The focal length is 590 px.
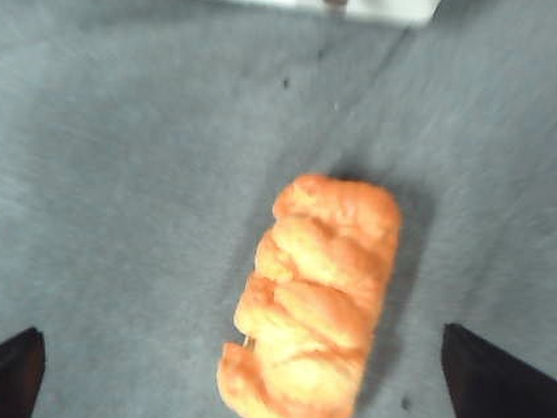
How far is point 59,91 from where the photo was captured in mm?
343

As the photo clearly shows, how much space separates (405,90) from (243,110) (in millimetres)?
82

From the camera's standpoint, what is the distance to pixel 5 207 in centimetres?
33.1

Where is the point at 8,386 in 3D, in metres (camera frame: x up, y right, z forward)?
(-0.032, -0.048, 0.103)

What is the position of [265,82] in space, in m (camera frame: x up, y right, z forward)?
(0.067, -0.007, 0.310)

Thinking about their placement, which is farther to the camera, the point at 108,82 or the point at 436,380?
the point at 108,82

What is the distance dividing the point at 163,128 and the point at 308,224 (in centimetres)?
11.8

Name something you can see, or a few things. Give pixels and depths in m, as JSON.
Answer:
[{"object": "bread", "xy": [317, 304], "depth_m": 0.230}]

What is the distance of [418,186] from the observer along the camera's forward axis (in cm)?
27.5

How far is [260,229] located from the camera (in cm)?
28.8

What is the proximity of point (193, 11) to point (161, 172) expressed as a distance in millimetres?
98

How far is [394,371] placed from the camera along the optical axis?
256mm

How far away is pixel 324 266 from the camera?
235mm

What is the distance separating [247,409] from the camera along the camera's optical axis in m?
0.233

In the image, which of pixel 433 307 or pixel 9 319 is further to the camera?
pixel 9 319

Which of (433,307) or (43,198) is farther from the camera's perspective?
(43,198)

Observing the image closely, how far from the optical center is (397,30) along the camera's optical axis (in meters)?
0.298

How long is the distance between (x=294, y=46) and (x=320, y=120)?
0.046 meters
